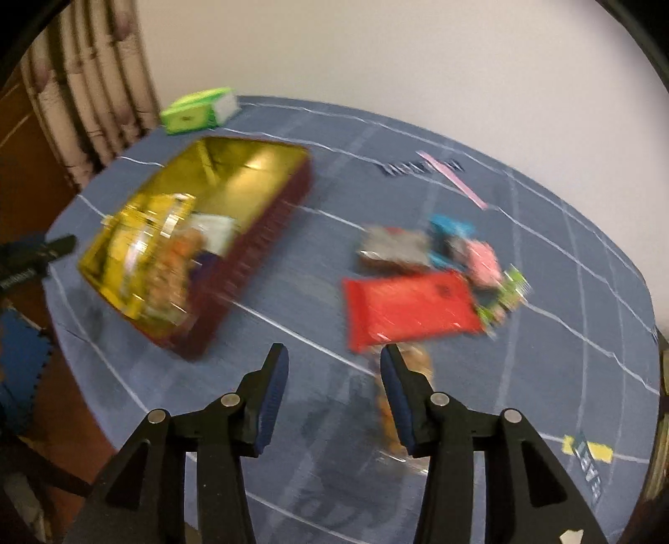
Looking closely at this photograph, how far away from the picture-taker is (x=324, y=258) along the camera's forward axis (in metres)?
0.237

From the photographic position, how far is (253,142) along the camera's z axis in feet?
0.875

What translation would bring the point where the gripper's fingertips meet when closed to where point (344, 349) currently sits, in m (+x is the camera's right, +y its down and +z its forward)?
(0.008, 0.014, 0.064)

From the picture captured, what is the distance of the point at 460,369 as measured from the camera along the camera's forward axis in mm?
184

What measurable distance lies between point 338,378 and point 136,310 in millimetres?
198

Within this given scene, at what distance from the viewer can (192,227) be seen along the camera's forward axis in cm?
22.9

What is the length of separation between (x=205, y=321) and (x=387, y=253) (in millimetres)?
154

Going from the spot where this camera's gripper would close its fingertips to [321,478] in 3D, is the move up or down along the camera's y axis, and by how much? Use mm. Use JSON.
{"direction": "down", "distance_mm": 99}

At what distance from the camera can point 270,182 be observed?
28.9cm

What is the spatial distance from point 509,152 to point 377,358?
16.94 inches

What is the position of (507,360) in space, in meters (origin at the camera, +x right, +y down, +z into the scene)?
(0.157, 0.069, 0.186)

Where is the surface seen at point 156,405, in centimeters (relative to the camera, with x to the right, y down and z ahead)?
(-14.6, 10.0, 15.8)

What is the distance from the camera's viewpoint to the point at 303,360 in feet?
0.617

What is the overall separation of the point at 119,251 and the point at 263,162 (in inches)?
7.90

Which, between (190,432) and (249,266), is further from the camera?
(249,266)

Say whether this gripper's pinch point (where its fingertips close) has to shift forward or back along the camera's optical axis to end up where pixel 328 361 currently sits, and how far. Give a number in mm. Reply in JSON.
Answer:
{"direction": "forward", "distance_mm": 59}

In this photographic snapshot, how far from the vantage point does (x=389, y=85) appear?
1.170ft

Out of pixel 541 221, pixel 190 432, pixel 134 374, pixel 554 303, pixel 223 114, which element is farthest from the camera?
pixel 223 114

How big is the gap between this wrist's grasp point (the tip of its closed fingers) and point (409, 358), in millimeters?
70

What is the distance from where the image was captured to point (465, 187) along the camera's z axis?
0.304 metres

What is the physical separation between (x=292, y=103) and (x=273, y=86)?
0.295 feet

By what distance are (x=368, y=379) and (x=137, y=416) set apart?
0.200 m

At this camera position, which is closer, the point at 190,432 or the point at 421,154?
the point at 190,432

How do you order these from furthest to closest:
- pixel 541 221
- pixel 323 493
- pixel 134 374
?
pixel 541 221, pixel 134 374, pixel 323 493

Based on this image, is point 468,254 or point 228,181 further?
point 228,181

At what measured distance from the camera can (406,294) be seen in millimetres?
203

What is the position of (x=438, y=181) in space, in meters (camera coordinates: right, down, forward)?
(0.141, -0.136, 0.305)
